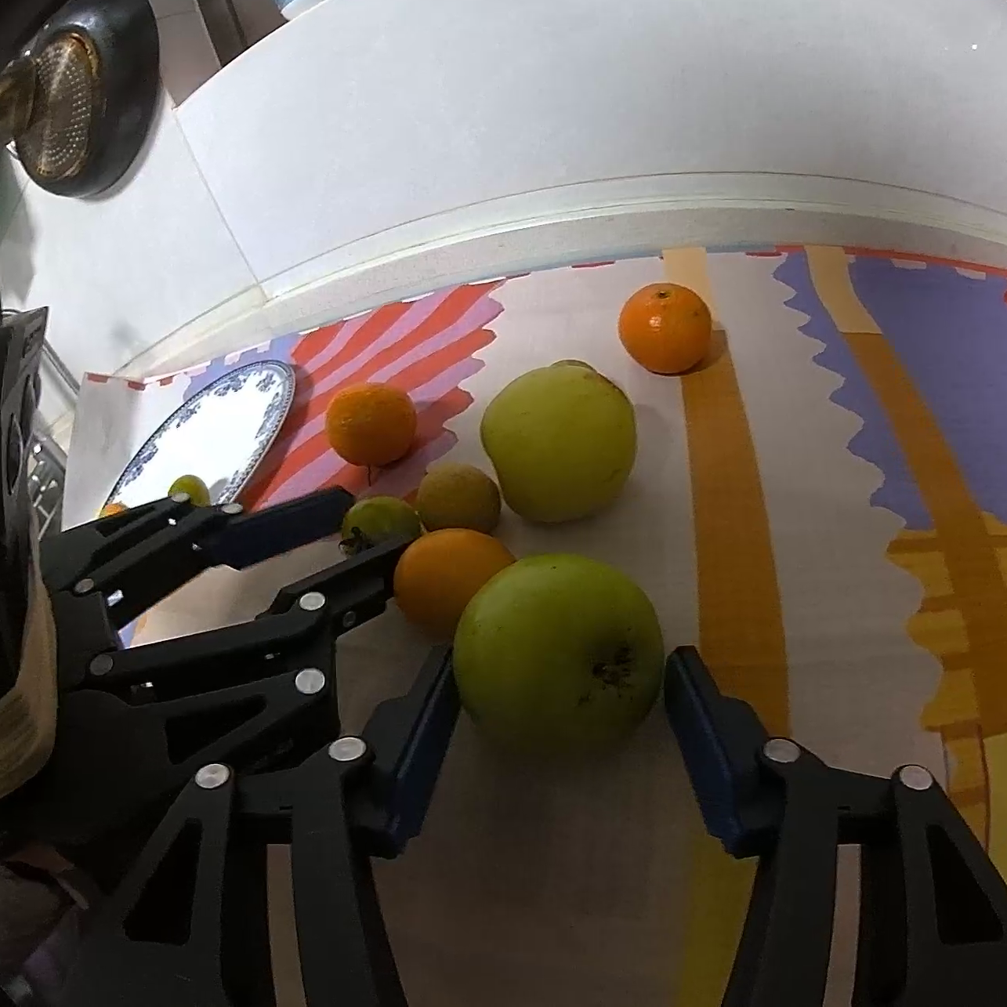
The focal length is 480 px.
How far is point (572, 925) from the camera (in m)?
0.09
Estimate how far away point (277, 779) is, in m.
0.07
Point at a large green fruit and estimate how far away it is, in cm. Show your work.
Location: (558, 432)
Endpoints: (536, 369), (591, 512)
Apparent size = sqrt((591 - 536)^2 + (512 - 369)^2) = 153 px
True size: about 4.7 cm
Depth = focal length * true size / apparent size = 480 * 4.7 / 153 = 14.7 cm
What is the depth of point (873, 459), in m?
0.15
